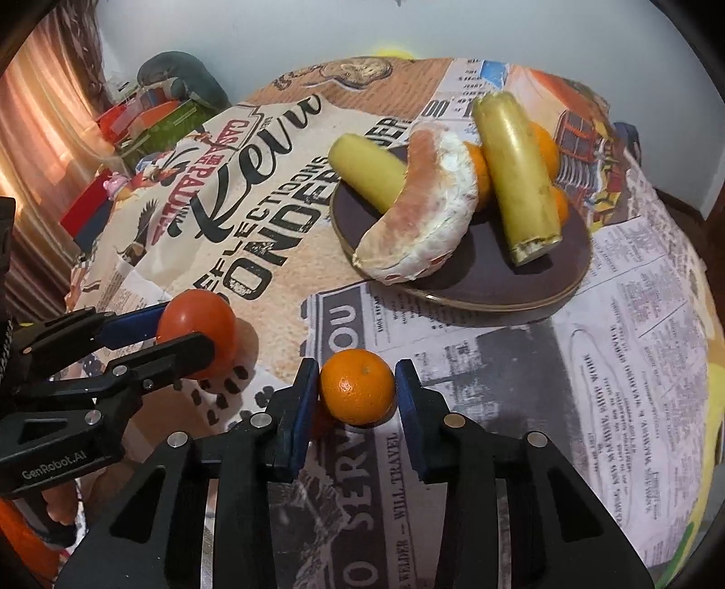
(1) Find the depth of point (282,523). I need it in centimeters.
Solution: 9.8
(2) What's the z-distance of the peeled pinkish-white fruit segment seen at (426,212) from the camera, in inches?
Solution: 4.9
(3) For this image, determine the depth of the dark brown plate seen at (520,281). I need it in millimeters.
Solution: 145
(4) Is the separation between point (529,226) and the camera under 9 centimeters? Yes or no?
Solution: no
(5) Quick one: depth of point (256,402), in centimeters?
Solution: 14.1
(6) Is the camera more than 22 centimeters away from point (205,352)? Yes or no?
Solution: no
